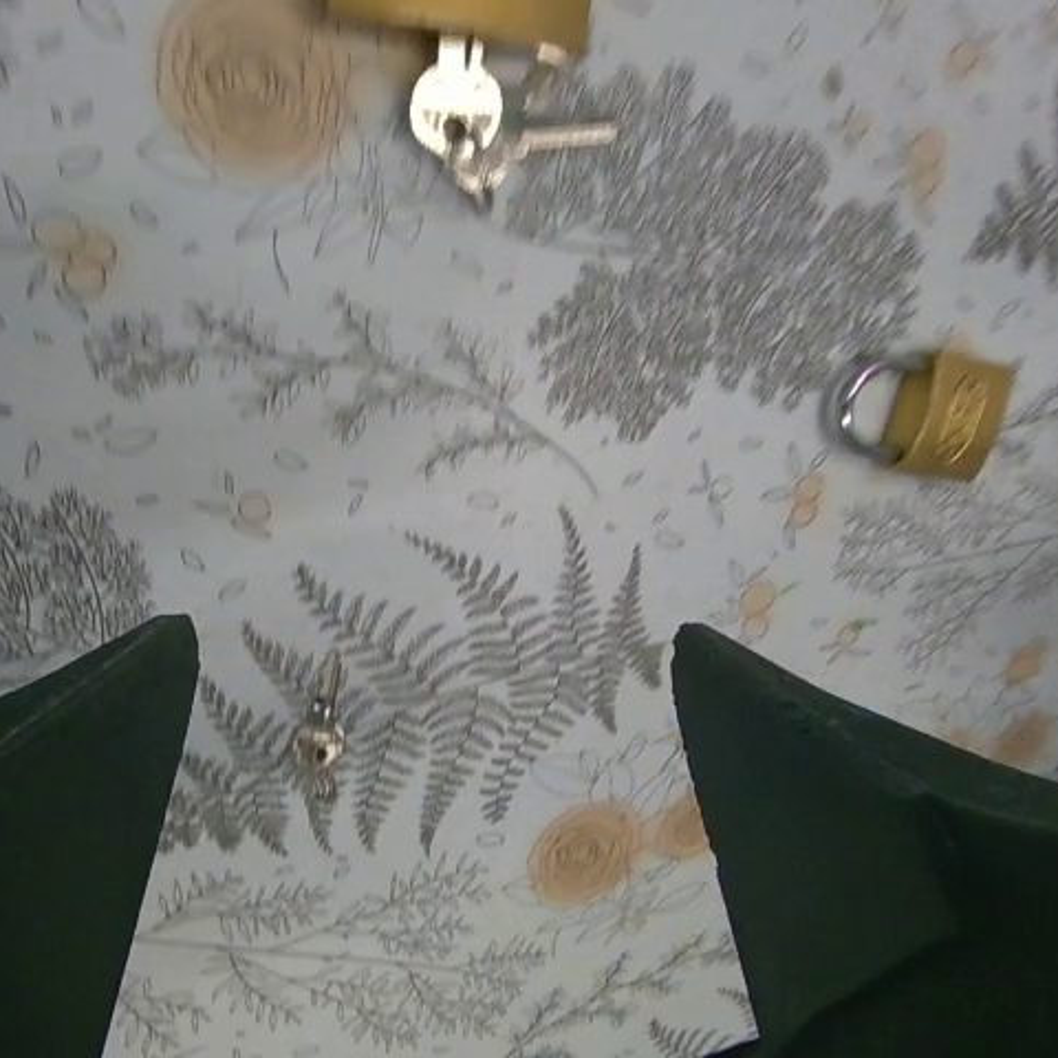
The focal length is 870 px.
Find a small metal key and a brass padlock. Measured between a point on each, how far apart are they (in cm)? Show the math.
Small metal key: pixel (316, 743), depth ≈ 23.3 cm
Brass padlock: pixel (953, 395), depth ≈ 24.8 cm
Offset in the image plane ≈ 20.6 cm
Depth offset = 24.8 - 23.3 = 1.5 cm
Straight-line distance = √(offset in the image plane² + depth offset²) = √(20.6² + 1.5²) = 20.7 cm
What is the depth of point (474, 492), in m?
0.224
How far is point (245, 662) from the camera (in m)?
0.219
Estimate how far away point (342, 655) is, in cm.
22.7
